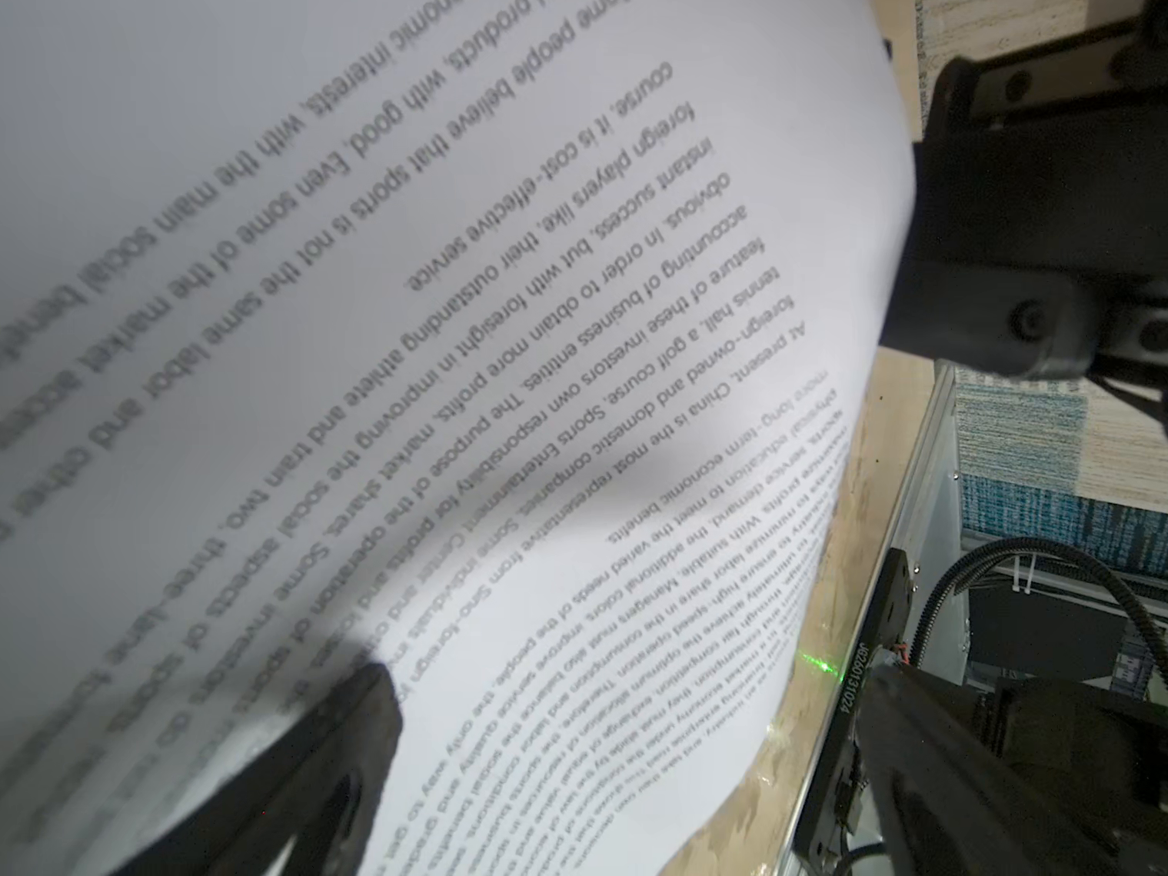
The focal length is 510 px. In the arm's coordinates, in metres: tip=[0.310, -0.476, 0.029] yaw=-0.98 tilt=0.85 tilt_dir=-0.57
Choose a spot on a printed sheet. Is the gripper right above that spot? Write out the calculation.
Printed sheet: at (474, 354)
Spot straight below the gripper: (537, 637)
Offset right in the image ~ -0.014 m
Offset up in the image ~ 0.058 m
Image right, in the arm's axes = (cos(yaw), sin(yaw)) = (cos(-0.98), sin(-0.98)) = (0.557, -0.830)
Image up, in the arm's axes = (-sin(yaw), cos(yaw)) = (0.830, 0.557)
Move = offset right * image right + offset up * image up = -0.014 * (0.557, -0.830) + 0.058 * (0.830, 0.557) = (0.040, 0.044) m
Goal = tip + move = (0.310, -0.476) + (0.040, 0.044) = (0.350, -0.432) m
Distance to move = sqrt(0.040**2 + 0.044**2) = 0.059 m
Lined up (within 0.02 m)? 0.059 >= 0.02, so no
